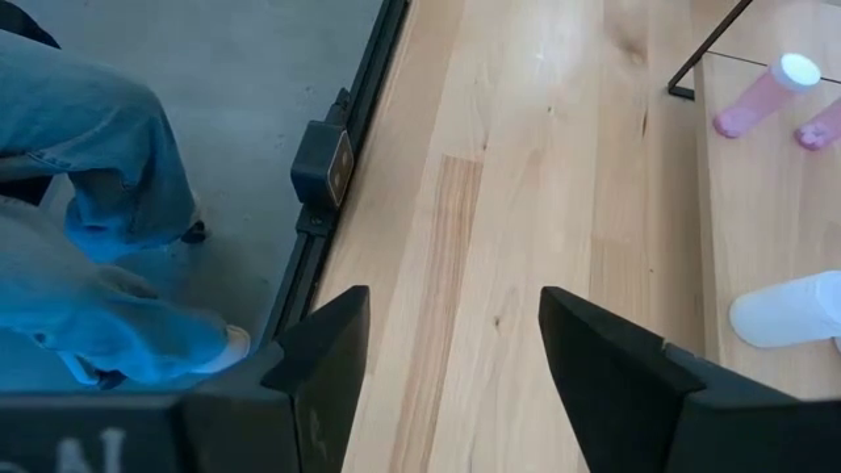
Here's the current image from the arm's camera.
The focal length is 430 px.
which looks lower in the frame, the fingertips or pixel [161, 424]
In the frame, pixel [161, 424] appears lower than the fingertips.
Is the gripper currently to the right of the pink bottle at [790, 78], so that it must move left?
No.
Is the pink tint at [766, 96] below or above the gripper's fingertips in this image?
The pink tint at [766, 96] appears above the gripper's fingertips in the image.
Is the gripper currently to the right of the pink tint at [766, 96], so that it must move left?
No.
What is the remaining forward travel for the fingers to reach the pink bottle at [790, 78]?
About 19.6cm, forward only.
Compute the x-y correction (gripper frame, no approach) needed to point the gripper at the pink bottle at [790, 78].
It's 22.9cm to the right and 5.6cm up.
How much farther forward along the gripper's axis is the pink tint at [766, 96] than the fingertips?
21.0cm from the fingertips.
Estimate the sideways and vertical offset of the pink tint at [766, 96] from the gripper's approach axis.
Shift 22.8cm to the right and 4.4cm up.
